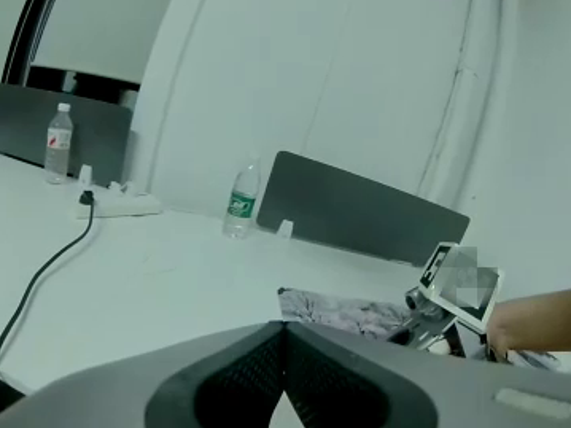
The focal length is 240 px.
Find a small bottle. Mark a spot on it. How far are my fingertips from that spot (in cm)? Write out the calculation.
Where the fingertips would meet: at (298, 319), depth ≈ 11.0 cm
Small bottle: at (247, 185), depth ≈ 58.4 cm
Forward = object depth − fingertip depth = 58.4 − 11.0 = 47.4 cm
Right of the fingertips ≈ -9.2 cm
Down from the fingertips ≈ -11.2 cm
Distance = √(forward² + right² + down²) = √(47.4² + (-9.2)² + (-11.2)²) = 49.6 cm
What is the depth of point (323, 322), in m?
0.39
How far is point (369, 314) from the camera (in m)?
0.45
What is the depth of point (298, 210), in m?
0.72
